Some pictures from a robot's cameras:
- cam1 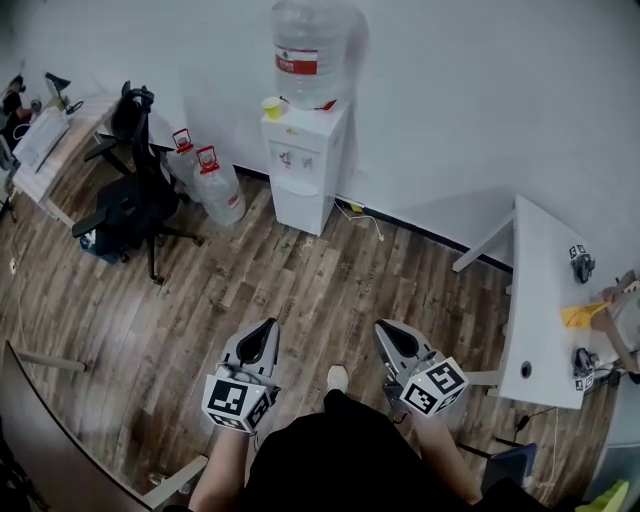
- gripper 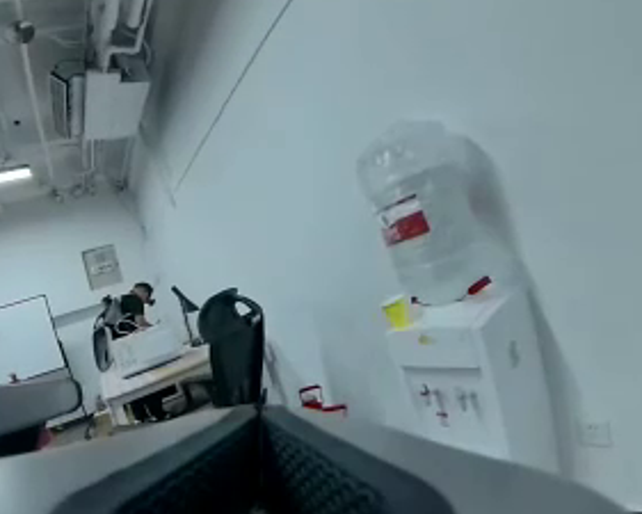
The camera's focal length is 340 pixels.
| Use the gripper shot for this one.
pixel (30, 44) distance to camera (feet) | 6 |
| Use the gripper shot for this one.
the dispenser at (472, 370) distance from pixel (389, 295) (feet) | 2 |
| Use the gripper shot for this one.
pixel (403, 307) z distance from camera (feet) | 3 |
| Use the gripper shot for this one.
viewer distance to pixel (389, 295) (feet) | 4 |
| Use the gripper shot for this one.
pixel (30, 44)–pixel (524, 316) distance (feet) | 10 |
